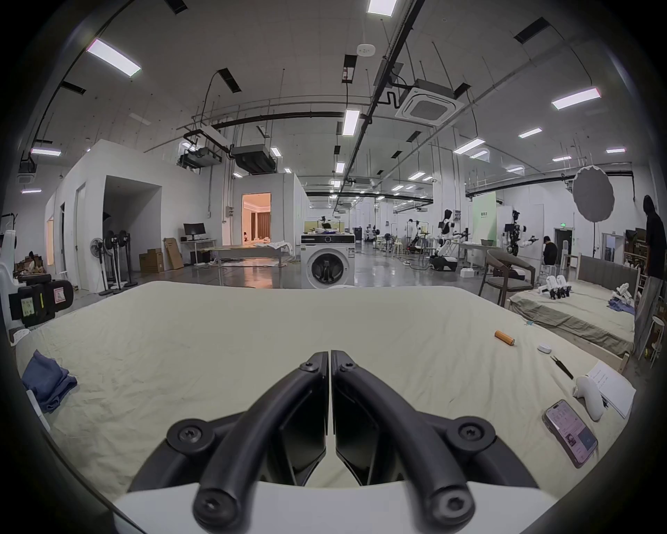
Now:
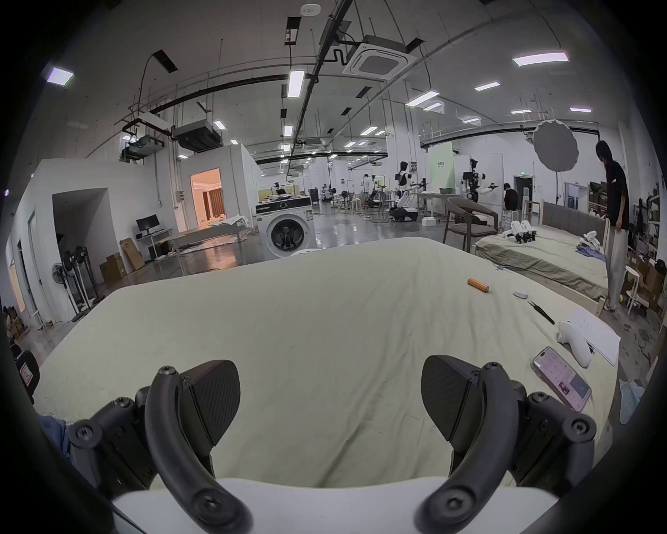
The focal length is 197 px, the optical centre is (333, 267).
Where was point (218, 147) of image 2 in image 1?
[272, 173]
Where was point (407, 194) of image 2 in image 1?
[448, 243]
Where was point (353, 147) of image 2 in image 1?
[400, 191]
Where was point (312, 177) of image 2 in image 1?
[358, 216]
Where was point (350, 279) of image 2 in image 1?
[381, 318]
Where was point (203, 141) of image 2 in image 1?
[259, 165]
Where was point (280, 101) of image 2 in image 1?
[334, 137]
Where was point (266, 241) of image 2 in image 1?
[306, 270]
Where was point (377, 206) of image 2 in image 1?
[418, 252]
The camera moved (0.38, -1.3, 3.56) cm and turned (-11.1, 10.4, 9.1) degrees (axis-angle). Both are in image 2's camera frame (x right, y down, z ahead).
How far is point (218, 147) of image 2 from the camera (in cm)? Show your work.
Match in image 1: (272, 173)
Lens distortion: too large to triangulate
Depth by eye ≈ 518.3 cm
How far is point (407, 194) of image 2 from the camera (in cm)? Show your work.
Match in image 1: (448, 243)
Lens distortion: too large to triangulate
Depth by eye ≈ 469.5 cm
